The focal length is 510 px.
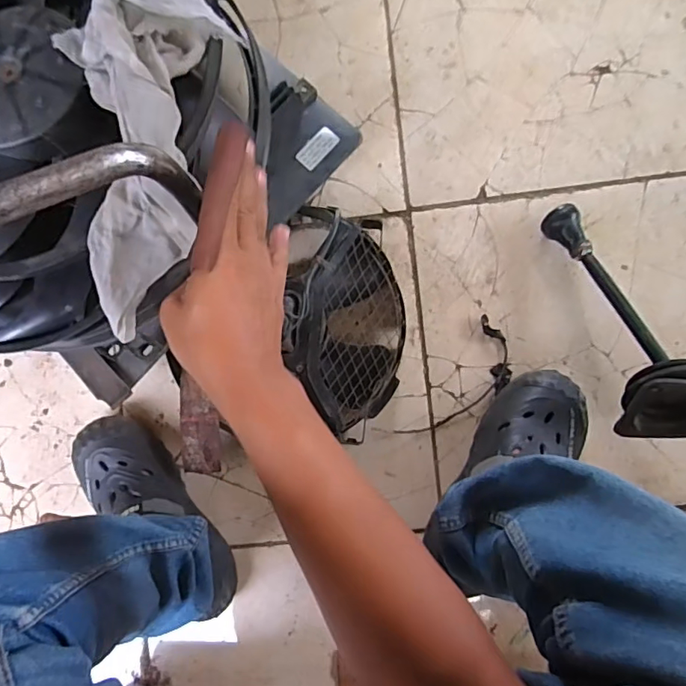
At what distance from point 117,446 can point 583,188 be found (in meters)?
0.65

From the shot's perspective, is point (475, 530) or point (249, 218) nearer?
point (249, 218)

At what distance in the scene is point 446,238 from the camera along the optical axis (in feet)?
2.19

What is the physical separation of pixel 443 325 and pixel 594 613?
0.40 metres

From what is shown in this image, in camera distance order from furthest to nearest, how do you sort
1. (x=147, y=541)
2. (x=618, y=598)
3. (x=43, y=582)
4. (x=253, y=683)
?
(x=253, y=683) → (x=147, y=541) → (x=43, y=582) → (x=618, y=598)

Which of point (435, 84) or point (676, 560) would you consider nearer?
point (676, 560)

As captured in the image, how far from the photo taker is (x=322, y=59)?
0.69 meters

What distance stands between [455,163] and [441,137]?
1.43 inches

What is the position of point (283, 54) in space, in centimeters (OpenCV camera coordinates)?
(-7.7, -35.1, 69.1)

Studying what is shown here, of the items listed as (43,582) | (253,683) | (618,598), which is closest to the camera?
(618,598)

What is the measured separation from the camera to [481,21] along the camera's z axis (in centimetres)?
67.8

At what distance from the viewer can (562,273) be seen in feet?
2.13

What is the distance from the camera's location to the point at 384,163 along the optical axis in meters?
0.68

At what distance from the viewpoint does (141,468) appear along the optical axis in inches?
23.66

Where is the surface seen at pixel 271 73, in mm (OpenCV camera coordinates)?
(-82, -292, 611)

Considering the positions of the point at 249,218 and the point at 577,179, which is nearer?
the point at 249,218

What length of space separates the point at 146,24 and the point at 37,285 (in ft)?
0.80

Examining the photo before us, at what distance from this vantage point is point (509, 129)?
0.67 meters

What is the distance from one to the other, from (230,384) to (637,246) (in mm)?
556

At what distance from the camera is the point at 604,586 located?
0.999 feet

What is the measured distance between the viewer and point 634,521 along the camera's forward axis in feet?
1.20

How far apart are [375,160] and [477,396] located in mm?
323

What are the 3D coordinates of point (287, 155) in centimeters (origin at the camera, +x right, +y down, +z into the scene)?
(-6.5, -20.7, 61.9)
